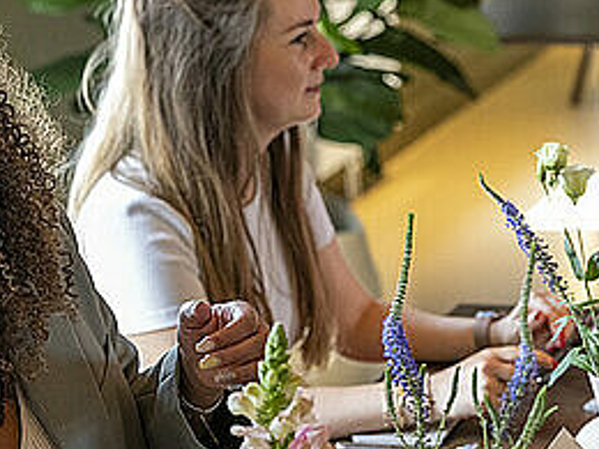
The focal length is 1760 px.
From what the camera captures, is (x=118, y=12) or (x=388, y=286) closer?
(x=118, y=12)

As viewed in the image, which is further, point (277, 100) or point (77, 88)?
point (77, 88)

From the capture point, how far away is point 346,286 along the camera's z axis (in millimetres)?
2681

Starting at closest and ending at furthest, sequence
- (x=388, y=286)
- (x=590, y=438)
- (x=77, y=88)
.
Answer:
(x=590, y=438) < (x=77, y=88) < (x=388, y=286)

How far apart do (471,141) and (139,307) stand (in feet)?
15.1

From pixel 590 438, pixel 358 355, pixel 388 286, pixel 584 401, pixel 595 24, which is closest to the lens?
pixel 590 438

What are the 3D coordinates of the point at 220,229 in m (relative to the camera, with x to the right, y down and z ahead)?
(-0.10, 0.01, 2.33)

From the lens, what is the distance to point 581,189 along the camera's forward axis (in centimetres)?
171

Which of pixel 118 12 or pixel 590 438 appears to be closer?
pixel 590 438

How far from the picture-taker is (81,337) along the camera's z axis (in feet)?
6.29

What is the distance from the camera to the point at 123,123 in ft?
7.82

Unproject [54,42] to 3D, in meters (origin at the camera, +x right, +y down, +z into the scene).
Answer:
(-0.55, -0.41, 3.96)

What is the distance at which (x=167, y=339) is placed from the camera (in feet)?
7.33

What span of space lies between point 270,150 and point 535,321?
0.47m

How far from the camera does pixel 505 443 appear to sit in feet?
6.57

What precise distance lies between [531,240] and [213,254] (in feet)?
2.66

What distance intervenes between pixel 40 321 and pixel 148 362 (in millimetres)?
438

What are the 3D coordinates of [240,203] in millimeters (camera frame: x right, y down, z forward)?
(-80, -28, 2401)

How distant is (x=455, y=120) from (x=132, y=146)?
190 inches

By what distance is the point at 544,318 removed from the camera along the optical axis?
2326 mm

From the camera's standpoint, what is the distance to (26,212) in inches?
71.0

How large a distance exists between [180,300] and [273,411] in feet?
3.17

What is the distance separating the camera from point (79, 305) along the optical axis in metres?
1.95
